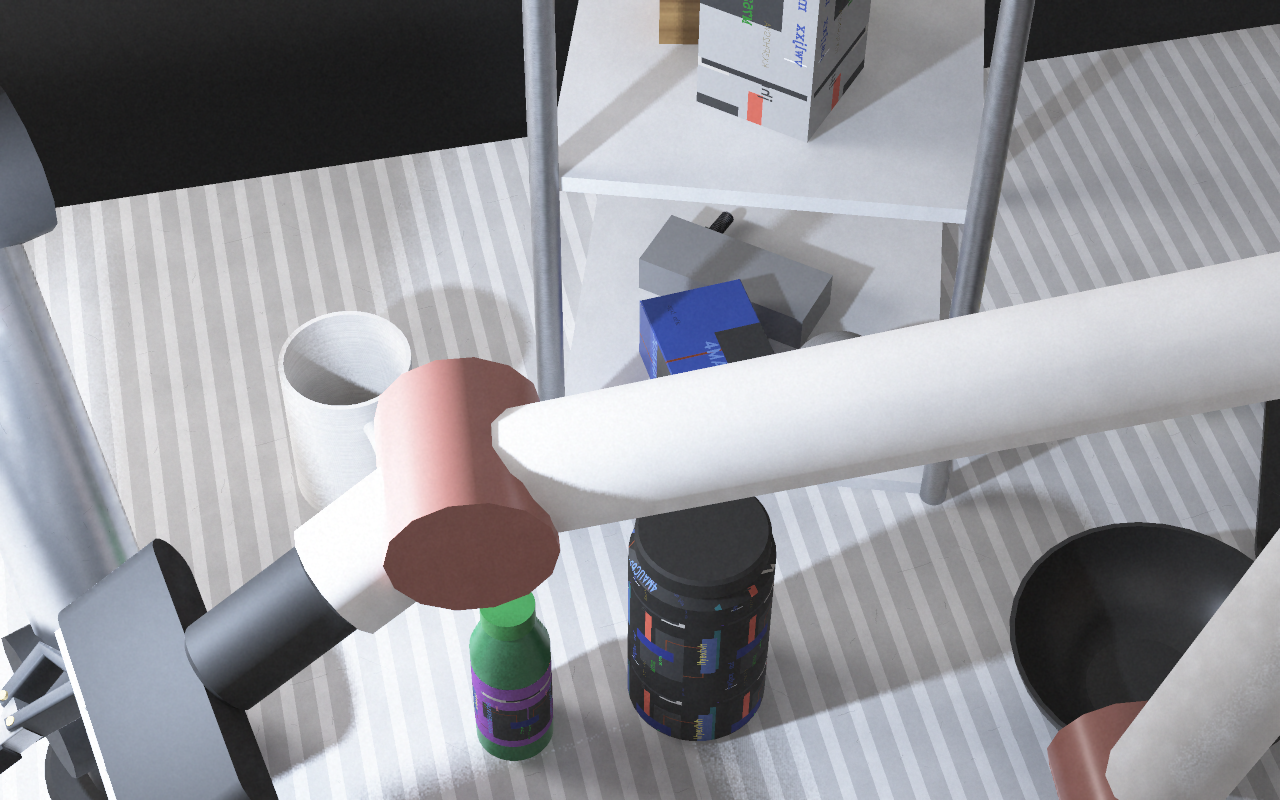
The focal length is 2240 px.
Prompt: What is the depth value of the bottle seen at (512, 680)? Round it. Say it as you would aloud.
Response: one hundred twenty-one centimetres

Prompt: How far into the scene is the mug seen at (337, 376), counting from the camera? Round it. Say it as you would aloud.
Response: one hundred thirty-nine centimetres

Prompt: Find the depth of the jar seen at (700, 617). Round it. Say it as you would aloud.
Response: one hundred eighteen centimetres

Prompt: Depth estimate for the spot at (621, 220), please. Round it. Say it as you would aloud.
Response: one hundred fifty-four centimetres

